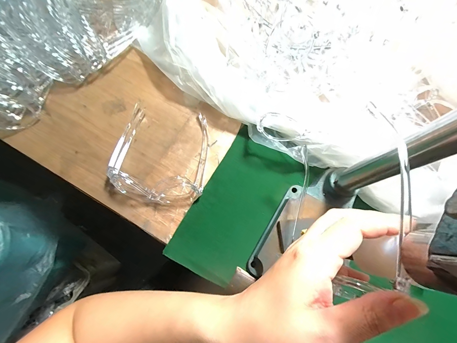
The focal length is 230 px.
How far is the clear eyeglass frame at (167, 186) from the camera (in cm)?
35.3
